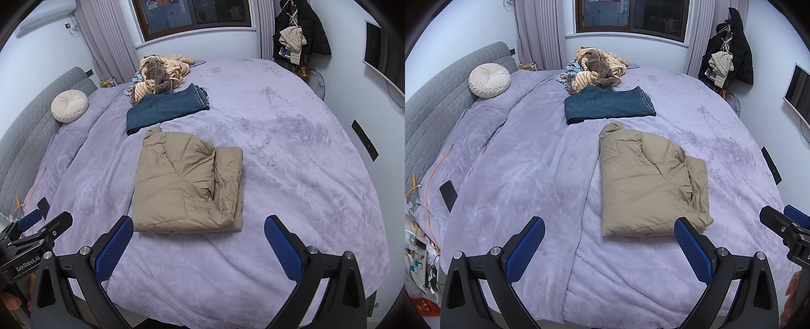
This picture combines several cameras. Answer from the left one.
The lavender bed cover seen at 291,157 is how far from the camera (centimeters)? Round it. 46
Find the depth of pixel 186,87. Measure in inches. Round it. 36
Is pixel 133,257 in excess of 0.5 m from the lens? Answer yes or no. no
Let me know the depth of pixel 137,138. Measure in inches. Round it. 26
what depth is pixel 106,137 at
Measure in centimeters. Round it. 70
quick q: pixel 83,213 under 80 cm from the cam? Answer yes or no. yes
